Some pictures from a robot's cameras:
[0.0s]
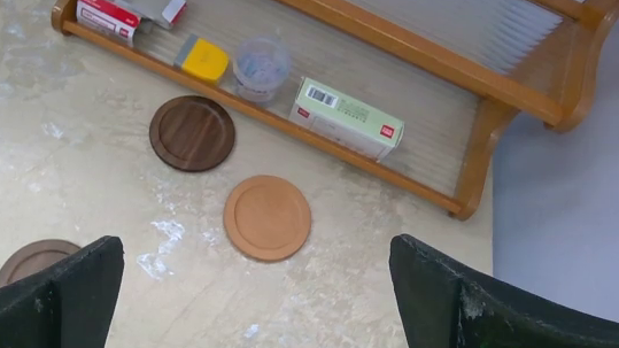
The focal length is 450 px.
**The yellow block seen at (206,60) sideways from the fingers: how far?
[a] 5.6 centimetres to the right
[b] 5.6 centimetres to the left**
[b]

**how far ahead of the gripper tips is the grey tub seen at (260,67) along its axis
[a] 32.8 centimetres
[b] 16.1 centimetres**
[a]

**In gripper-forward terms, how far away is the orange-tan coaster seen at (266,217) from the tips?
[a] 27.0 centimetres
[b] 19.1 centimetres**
[b]

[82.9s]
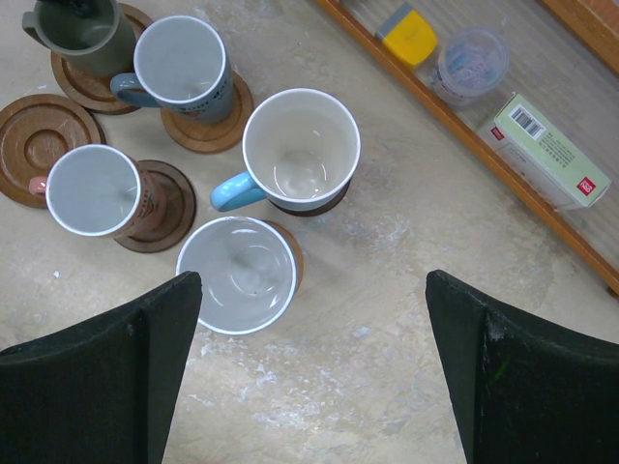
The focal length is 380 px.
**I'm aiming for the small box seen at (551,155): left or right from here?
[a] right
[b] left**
[a]

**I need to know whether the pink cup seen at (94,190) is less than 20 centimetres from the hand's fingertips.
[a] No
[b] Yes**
[a]

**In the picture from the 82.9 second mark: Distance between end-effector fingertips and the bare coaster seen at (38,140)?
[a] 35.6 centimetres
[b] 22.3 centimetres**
[a]

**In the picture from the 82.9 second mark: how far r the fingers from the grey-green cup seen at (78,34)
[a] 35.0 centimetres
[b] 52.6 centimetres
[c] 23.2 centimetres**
[a]

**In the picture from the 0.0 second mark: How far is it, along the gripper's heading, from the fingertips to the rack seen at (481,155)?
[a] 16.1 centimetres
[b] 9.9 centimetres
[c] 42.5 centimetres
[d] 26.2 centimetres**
[d]

